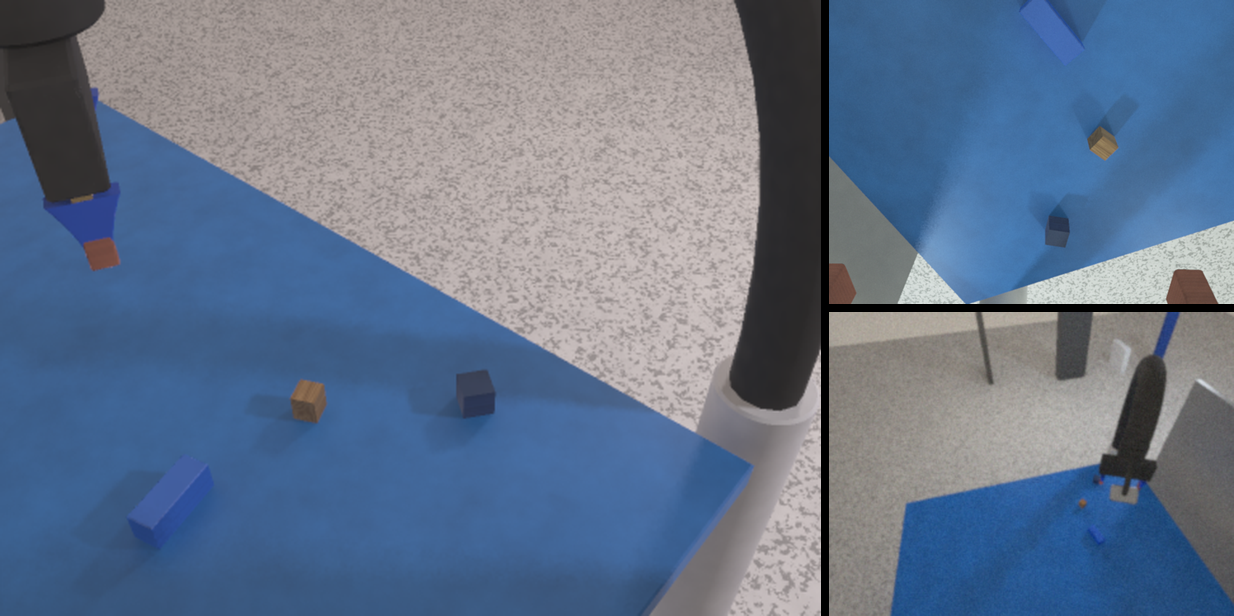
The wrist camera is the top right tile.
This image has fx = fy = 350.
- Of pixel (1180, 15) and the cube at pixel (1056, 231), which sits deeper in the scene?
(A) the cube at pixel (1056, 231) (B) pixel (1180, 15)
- A
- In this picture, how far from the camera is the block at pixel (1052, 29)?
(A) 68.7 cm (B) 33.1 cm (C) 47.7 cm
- B
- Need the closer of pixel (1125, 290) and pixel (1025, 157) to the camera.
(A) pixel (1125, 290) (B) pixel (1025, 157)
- B
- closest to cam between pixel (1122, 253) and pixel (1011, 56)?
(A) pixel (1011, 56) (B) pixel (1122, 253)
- A
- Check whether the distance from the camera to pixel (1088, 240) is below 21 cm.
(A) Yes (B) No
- B
